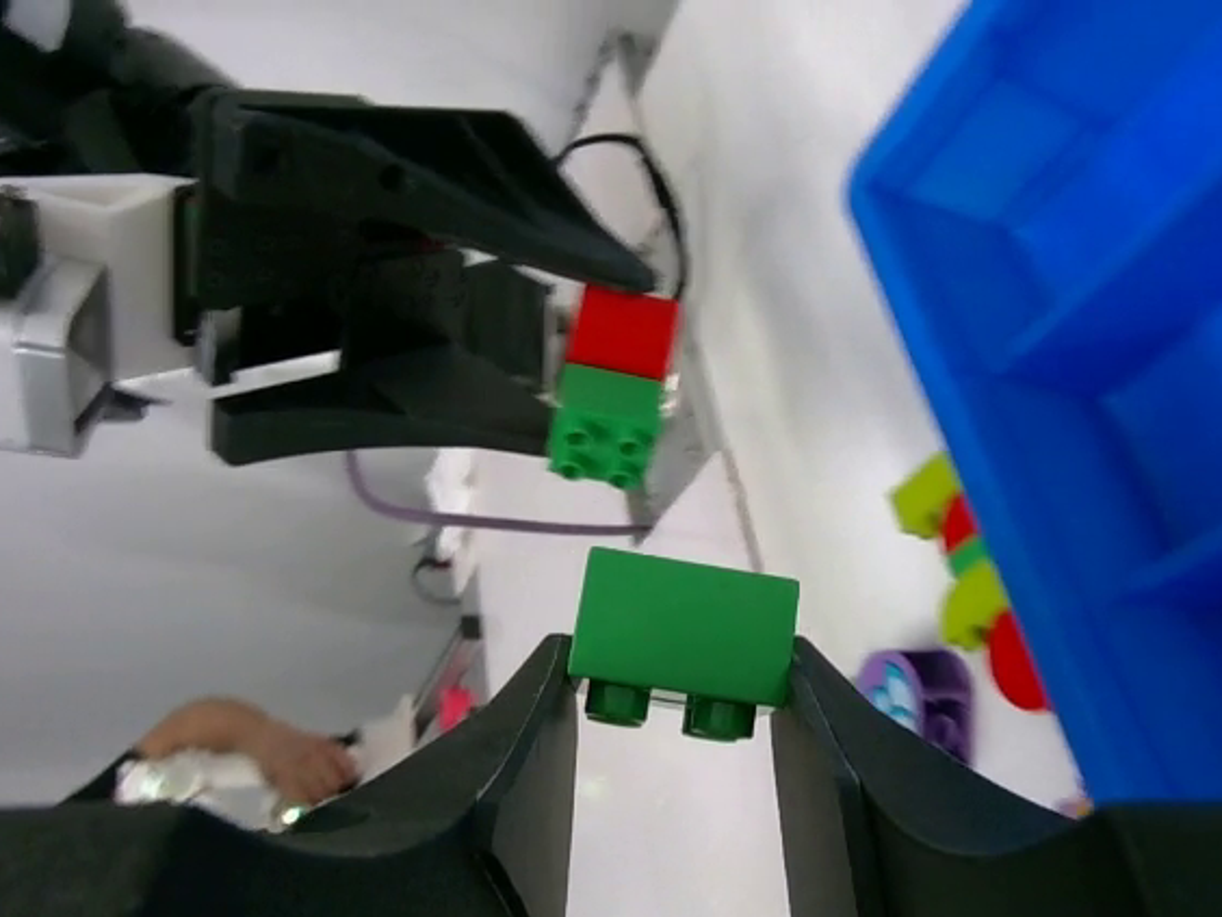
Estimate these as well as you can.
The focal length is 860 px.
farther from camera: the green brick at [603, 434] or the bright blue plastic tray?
the bright blue plastic tray
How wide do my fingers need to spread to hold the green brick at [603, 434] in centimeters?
roughly 3.1 centimeters
